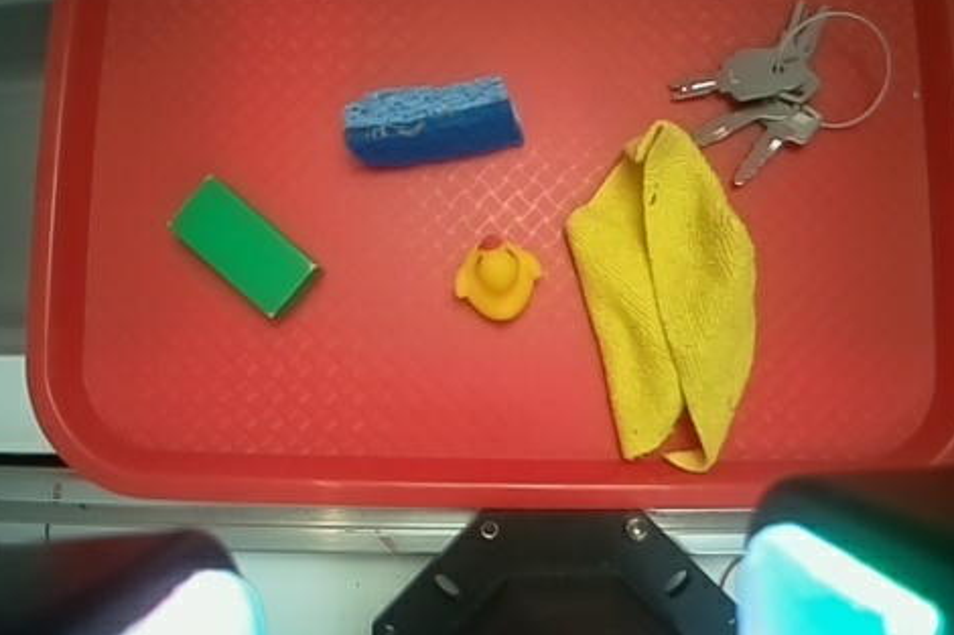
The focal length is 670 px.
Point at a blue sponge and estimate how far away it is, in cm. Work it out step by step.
Pixel: (429, 122)
Opposite edges: (346, 134), (513, 113)
Size in pixels = √((513 − 346)² + (134 − 113)²) = 168 px
Real size ≈ 6.9 cm
Distance from the camera = focal length × real size / size in pixels = 670 × 6.9 / 168 = 27.5 cm
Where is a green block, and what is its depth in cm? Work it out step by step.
Pixel: (246, 246)
Opposite edges: (188, 199), (297, 295)
Size in pixels = √((297 − 188)² + (295 − 199)²) = 145 px
Real size ≈ 6.2 cm
Distance from the camera = focal length × real size / size in pixels = 670 × 6.2 / 145 = 28.6 cm
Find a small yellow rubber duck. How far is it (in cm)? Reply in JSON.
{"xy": [500, 276], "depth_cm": 27.4}
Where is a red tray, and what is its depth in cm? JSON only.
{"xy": [112, 431], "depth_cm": 28.8}
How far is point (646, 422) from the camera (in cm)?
27.9
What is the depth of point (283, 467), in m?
0.28
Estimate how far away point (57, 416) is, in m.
0.28
